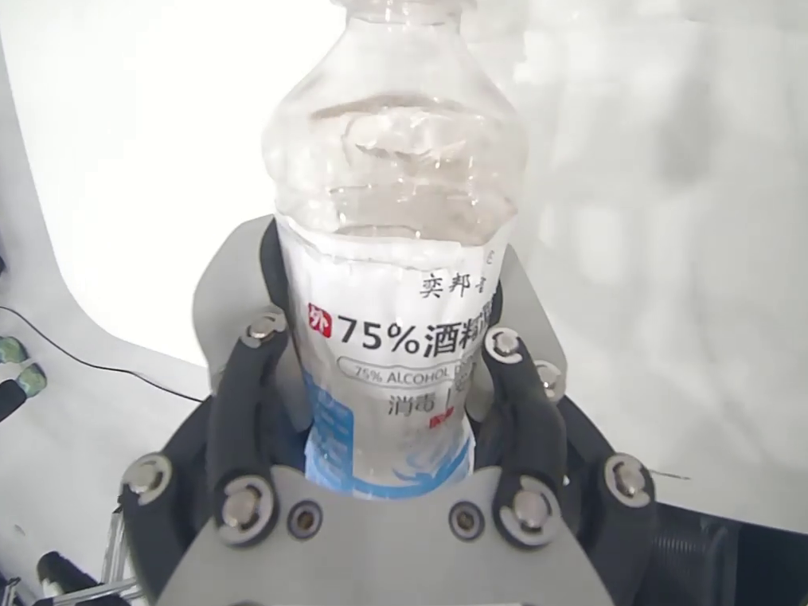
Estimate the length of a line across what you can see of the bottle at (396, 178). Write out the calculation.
True size: about 6.0 cm
Edges: (276, 194), (525, 161)
Size in the image = sqrt((525 - 276)^2 + (194 - 161)^2) = 251 px
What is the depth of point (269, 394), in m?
0.085
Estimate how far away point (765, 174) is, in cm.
11.1
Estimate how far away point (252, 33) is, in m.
0.149
